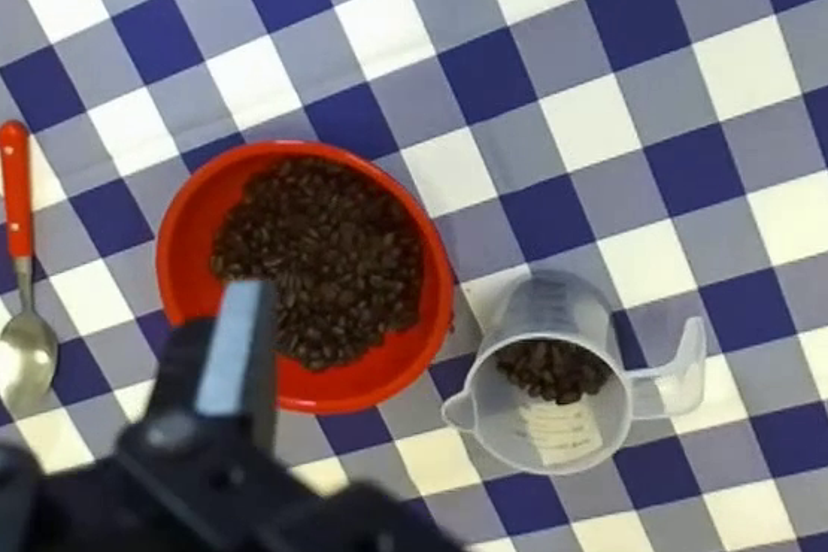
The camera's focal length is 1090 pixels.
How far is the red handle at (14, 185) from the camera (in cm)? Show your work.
Physical size ≈ 8.5 cm
Edge pixels: (12, 121), (18, 257)
Size in pixels = √((18 − 12)² + (257 − 121)²) = 136 px
Distance from the camera = focal length × physical size / size in pixels = 1090 × 8.5 / 136 = 68.1 cm
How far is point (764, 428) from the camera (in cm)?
61.5
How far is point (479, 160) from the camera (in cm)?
59.1
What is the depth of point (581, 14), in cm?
55.0
